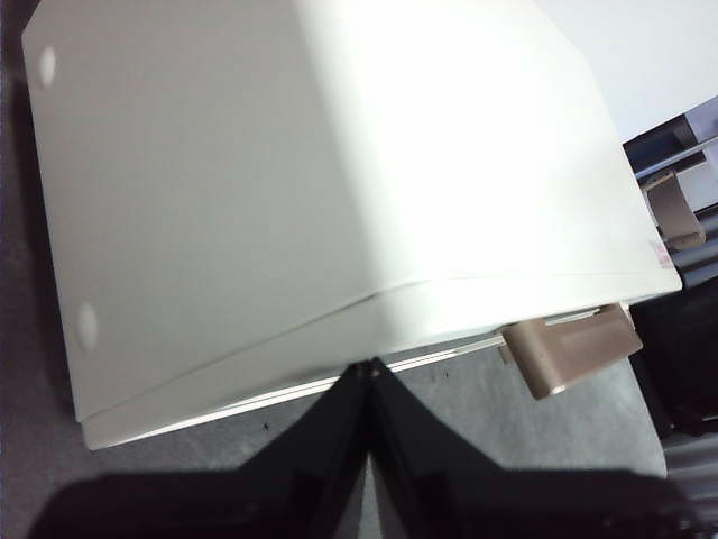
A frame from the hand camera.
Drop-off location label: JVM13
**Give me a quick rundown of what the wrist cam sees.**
A big white panel-like object with rounded corners fills most of the view, with a brown clip-like piece on its near edge. Another white surface and a second brown piece are at the right, next to some dark items. The floor is grey and the dark gripper is blurred at the bottom.

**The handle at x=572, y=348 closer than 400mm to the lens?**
yes

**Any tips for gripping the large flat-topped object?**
Go for an edge or the clip-like piece sticking out of its near side, since the broad smooth top gives the jaws nothing to grab.

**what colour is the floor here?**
The floor is grey.

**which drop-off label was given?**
JVM13

